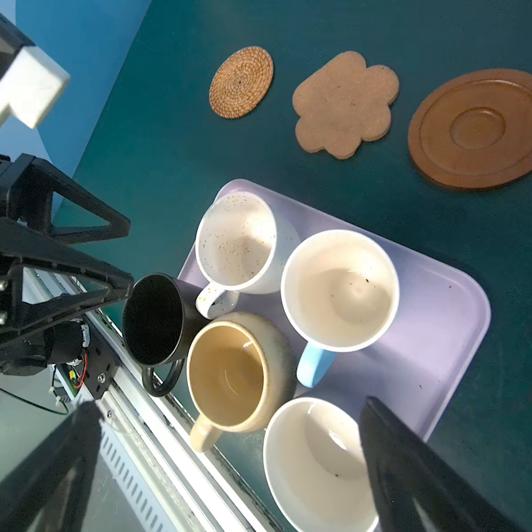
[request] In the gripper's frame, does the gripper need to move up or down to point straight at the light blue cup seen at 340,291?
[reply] Down
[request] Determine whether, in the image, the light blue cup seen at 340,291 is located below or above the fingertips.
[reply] Above
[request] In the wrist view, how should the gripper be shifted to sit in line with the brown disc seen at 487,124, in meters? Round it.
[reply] 0.25 m to the right, 0.06 m up
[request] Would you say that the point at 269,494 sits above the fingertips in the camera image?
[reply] No
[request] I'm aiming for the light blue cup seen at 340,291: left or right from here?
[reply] Right
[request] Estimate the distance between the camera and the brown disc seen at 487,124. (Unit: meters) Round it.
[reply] 0.27 m
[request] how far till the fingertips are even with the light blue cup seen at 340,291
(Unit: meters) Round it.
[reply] 0.19 m
